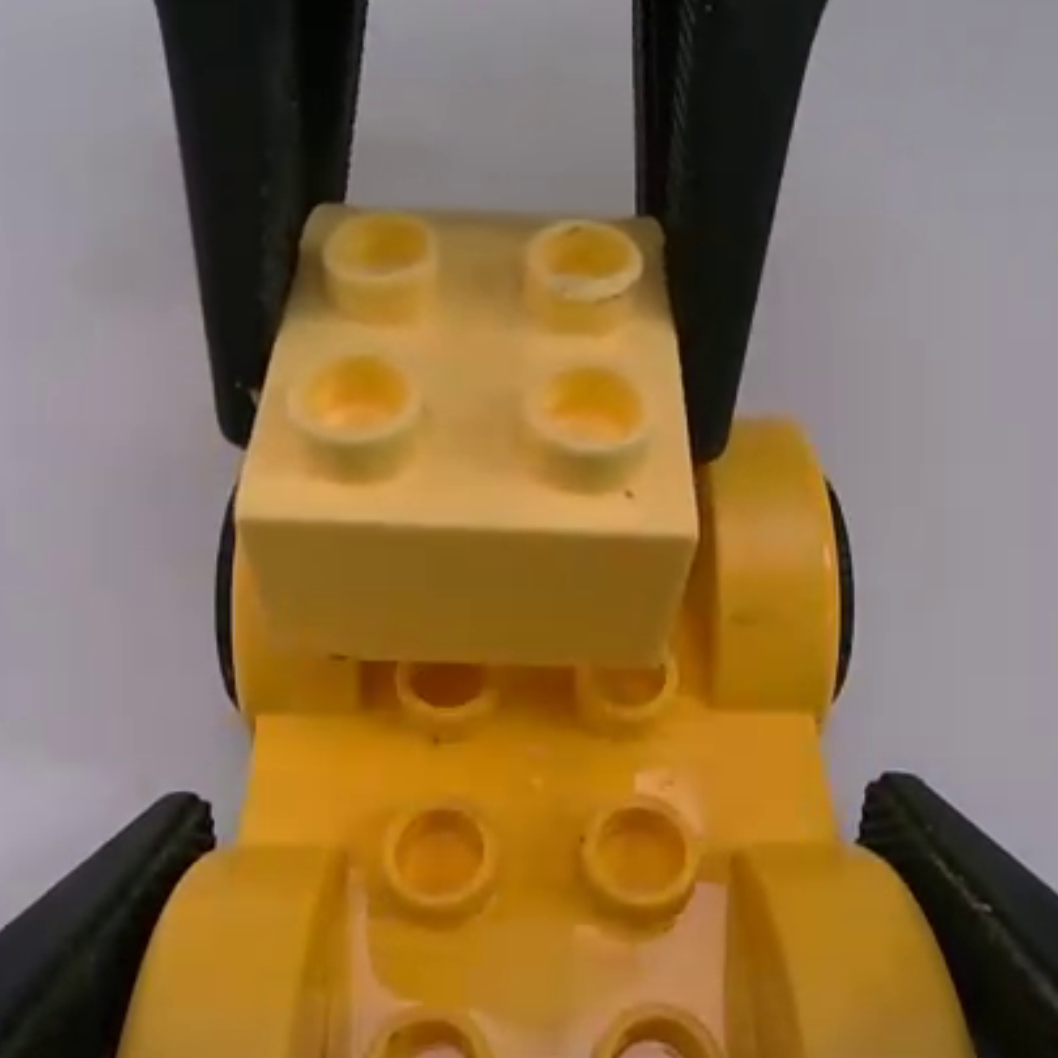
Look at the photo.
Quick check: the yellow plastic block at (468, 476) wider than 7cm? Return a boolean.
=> False
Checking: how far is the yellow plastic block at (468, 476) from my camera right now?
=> Its depth is about 74mm.
